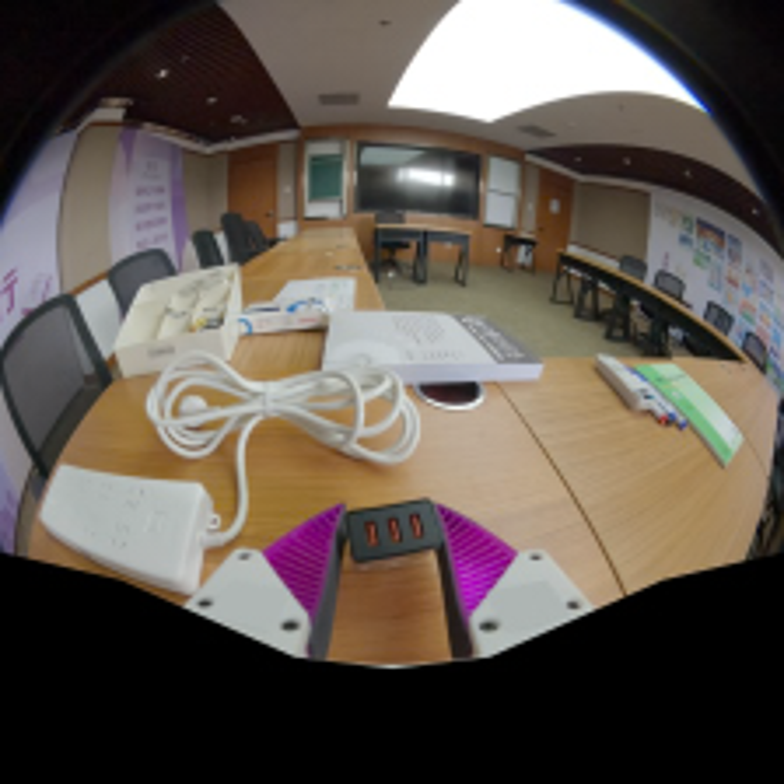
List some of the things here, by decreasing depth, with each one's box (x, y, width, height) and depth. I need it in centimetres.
- black desk: [500, 234, 36, 39]; 500.8 cm
- wooden door: [536, 168, 38, 105]; 473.7 cm
- large black screen: [357, 144, 123, 76]; 431.2 cm
- black office chair: [374, 210, 36, 66]; 430.0 cm
- green chalkboard: [308, 154, 35, 46]; 411.2 cm
- wooden door: [228, 144, 48, 94]; 382.4 cm
- black desk: [371, 224, 98, 63]; 337.9 cm
- black office chair: [602, 256, 46, 87]; 262.2 cm
- black office chair: [245, 220, 35, 36]; 248.1 cm
- black office chair: [220, 214, 39, 52]; 202.4 cm
- black office chair: [192, 231, 32, 39]; 142.1 cm
- white book: [322, 312, 220, 73]; 38.9 cm
- white cardboard box: [116, 266, 126, 112]; 33.8 cm
- white power strip: [469, 550, 123, 108]; 6.9 cm

